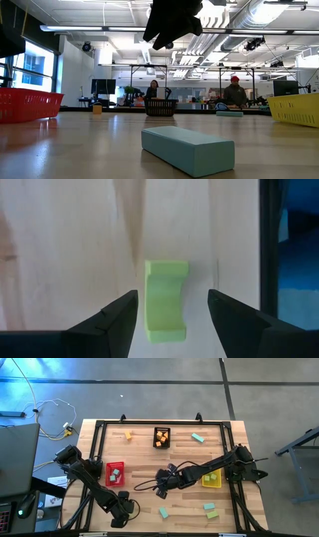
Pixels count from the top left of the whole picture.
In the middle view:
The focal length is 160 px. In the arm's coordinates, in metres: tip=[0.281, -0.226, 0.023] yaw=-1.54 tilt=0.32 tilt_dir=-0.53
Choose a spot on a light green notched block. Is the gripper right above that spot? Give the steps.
Light green notched block: pixel (165, 300)
Going straight down, the gripper lands at: (167, 290)
Offset right in the picture ≈ -0.001 m
Offset up in the picture ≈ -0.009 m
Picture right, in the arm's axes = (cos(yaw), sin(yaw)) = (cos(-1.54), sin(-1.54)) = (0.031, -1.000)
Picture up, in the arm's axes = (-sin(yaw), cos(yaw)) = (1.000, 0.031)
Move = offset right × picture right + offset up × picture up = -0.001 × (0.031, -1.000) + (-0.009) × (1.000, 0.031) = (-0.009, 0.001) m
New position = tip + move = (0.281, -0.226) + (-0.009, 0.001) = (0.272, -0.225) m
Length of the move = √((-0.009)² + 0.001²) = 0.009 m
Lined up (within 0.02 m)? 0.009 < 0.02, so yes
